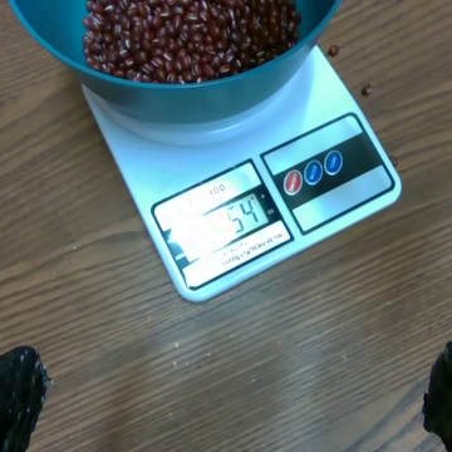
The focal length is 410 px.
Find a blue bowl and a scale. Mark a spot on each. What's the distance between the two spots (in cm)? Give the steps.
Blue bowl: pixel (199, 102), depth ≈ 18.7 cm
Scale: pixel (251, 182), depth ≈ 24.5 cm
Offset across the image ≈ 4.0 cm
Depth offset = 24.5 - 18.7 = 5.8 cm
Straight-line distance = √(offset across the image² + depth offset²) = √(4.0² + 5.8²) = 7.0 cm
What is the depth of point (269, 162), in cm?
24.8
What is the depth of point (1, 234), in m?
0.256
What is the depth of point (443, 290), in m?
0.249
